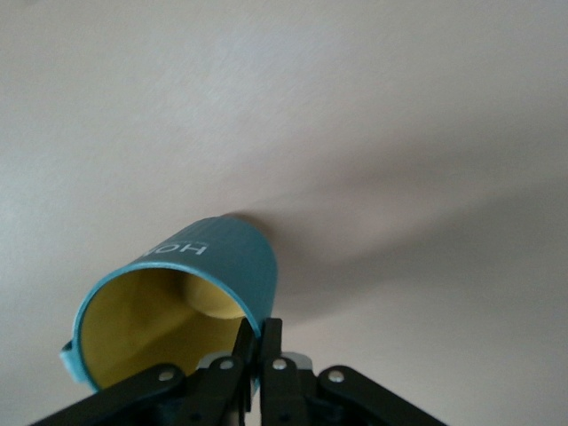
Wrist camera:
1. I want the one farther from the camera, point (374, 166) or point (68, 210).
point (68, 210)
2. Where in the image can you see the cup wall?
(213, 258)
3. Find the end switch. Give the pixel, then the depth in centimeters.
not found
